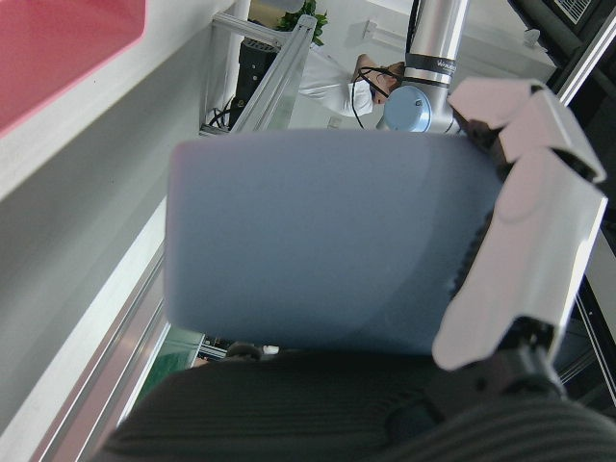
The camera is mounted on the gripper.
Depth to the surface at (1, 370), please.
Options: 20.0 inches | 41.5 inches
20.0 inches
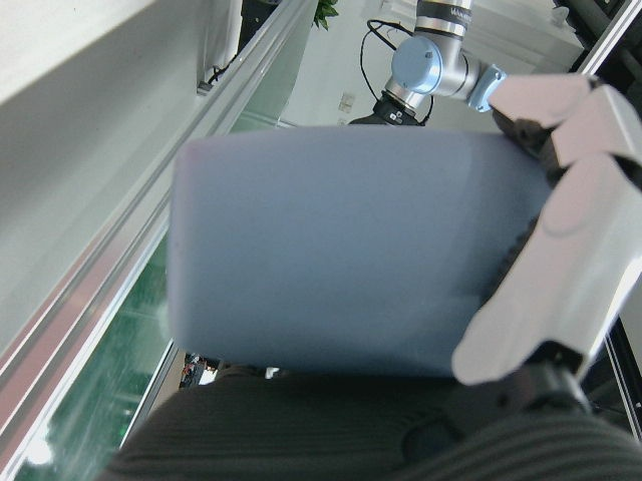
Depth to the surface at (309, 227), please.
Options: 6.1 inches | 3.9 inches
3.9 inches
